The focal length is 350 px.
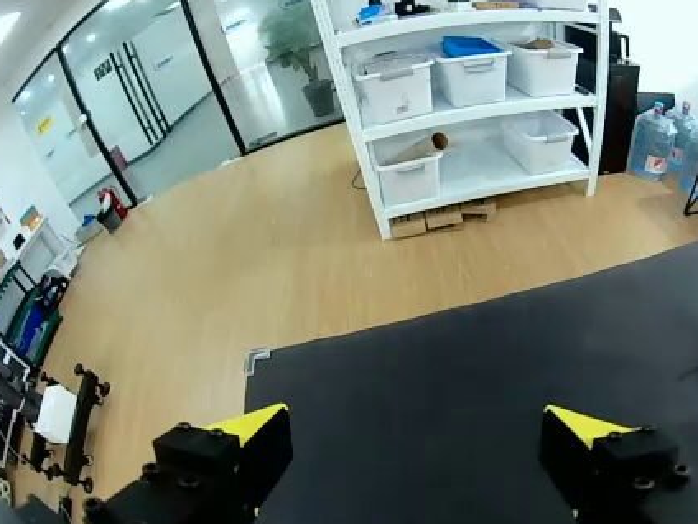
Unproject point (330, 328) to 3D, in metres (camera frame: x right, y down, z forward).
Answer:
(-0.080, 0.267, 1.386)

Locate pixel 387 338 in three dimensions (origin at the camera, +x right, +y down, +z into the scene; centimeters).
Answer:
(4.6, 9.3, 41.1)

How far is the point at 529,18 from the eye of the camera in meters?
0.935

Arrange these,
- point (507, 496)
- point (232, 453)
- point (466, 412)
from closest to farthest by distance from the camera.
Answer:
point (232, 453)
point (507, 496)
point (466, 412)

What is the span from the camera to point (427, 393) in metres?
0.347

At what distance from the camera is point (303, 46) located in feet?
7.773

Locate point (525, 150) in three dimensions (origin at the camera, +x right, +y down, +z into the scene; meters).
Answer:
(0.806, -0.541, 1.415)

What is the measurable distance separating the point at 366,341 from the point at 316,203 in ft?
5.629

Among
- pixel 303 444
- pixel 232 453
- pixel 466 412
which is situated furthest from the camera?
pixel 303 444

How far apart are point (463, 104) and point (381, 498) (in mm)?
1353

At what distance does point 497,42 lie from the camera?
124.2 cm

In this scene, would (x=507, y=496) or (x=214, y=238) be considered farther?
(x=214, y=238)

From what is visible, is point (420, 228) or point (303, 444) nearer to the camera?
point (303, 444)

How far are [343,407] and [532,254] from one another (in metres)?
1.257

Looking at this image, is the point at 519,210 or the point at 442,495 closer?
the point at 442,495

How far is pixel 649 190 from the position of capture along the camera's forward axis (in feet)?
4.418

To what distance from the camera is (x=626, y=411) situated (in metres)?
0.248

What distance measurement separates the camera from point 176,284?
1.907 m

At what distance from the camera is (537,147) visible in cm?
135.9

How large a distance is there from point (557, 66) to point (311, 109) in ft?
6.990

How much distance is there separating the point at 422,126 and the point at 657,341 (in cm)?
118.9

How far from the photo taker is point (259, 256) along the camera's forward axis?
185.5cm

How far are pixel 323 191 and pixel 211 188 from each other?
3.860 ft
